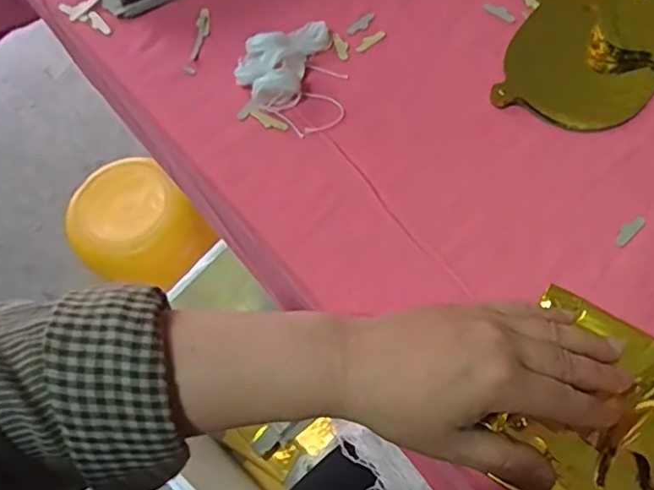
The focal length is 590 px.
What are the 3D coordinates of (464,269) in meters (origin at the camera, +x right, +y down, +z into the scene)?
(0.084, 0.015, 0.352)

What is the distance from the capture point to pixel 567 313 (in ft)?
1.050

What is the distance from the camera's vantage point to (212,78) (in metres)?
0.446

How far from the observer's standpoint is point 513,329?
0.289 m

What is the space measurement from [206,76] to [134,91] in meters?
0.049

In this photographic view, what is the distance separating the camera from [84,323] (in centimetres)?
29.1

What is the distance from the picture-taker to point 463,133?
0.405m

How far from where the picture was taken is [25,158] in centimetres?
152.5

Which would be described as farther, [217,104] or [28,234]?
[28,234]

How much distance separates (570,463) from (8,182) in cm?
150.8

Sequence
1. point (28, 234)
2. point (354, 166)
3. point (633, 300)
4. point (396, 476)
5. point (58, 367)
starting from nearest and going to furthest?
1. point (58, 367)
2. point (633, 300)
3. point (354, 166)
4. point (396, 476)
5. point (28, 234)

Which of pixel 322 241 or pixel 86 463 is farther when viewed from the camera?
pixel 322 241

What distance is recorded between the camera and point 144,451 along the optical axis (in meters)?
0.284

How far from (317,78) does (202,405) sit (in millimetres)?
251

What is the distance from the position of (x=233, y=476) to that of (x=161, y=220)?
444 mm

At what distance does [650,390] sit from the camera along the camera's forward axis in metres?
0.294

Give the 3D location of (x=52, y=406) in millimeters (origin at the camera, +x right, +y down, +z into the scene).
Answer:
(-117, 72, 279)

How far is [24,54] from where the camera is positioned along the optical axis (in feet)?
5.015

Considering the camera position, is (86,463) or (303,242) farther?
(303,242)

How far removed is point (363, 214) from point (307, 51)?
136 millimetres

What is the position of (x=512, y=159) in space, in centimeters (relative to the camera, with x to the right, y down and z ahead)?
(12.6, -5.7, 39.2)

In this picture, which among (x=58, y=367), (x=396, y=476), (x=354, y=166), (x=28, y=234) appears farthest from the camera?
(x=28, y=234)

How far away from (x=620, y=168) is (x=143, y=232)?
0.804 metres
